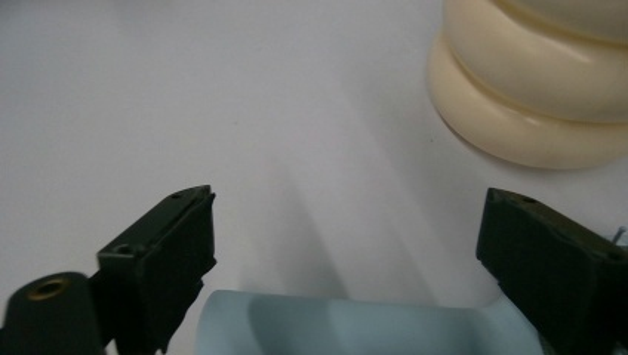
What is the direct line distance between the brush handle located at 354,324 and the point at 184,292 (millimetres)? No need to be exact. Around 61 mm.
Tell me the distance from the camera to the point at 301,332. (in millimetres) No need to be exact. The point at 301,332 sits about 109 mm away.
How far is the brush handle located at 354,324 from me, looking through this camera (millimetres)? No need to be exact. 109 mm, roughly.
Please report the distance between the lens and the point at 575,302. (in millimetres) No need to be exact. About 62 mm from the camera.
what is distance of the point at 474,274 to the camera
(in millimetres) No need to be exact. Estimated at 129 mm.
Depth reading at the point at 545,110 (millimetres)? No need to be exact. Estimated at 115 mm.
i need the depth for the point at 486,88
(in millimetres) No need to be exact. 126 mm from the camera.
Depth estimate for the point at 184,292, please. (in millimetres) No need to be exact. Maybe 74 mm.
